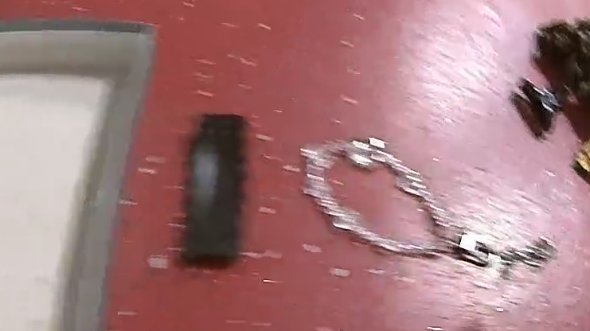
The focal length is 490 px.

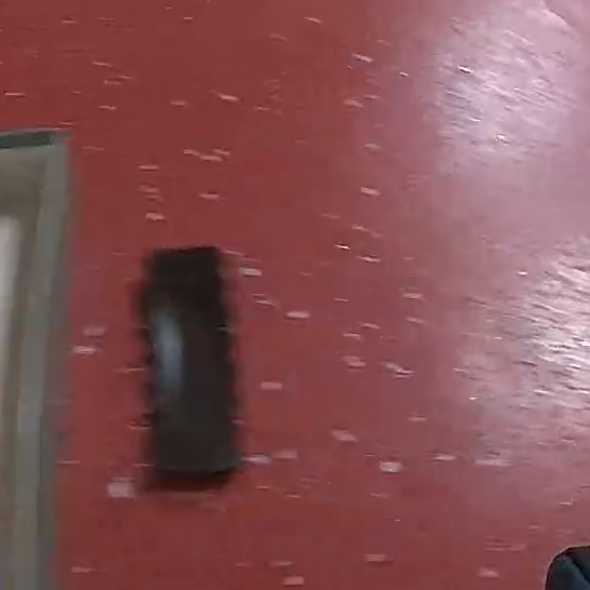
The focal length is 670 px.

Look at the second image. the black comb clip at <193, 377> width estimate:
3 cm.
